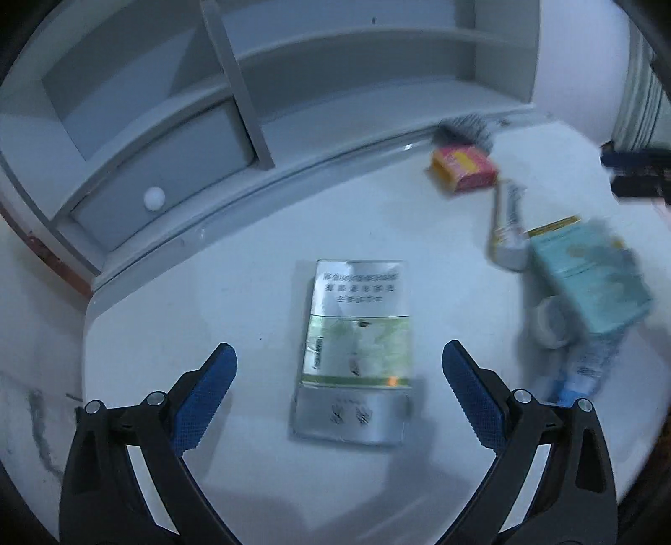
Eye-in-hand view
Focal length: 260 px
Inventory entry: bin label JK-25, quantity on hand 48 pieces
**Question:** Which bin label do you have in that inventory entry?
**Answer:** The bin label is JK-25.

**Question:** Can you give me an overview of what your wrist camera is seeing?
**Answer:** I'm looking down at a white desk with a shelf unit and a small drawer along its back. A silver, white and green box lies between my two open black gripper fingers. More small items, including a red and yellow box and a light blue package, are grouped off to the right.

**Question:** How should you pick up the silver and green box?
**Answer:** Close the fingers gently on its two long sides so that it doesn't get crushed.

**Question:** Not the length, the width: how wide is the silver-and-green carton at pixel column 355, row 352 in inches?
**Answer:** 2.2

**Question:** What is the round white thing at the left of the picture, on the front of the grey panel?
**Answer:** A drawer knob

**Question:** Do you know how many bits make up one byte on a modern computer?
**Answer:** Eight bits

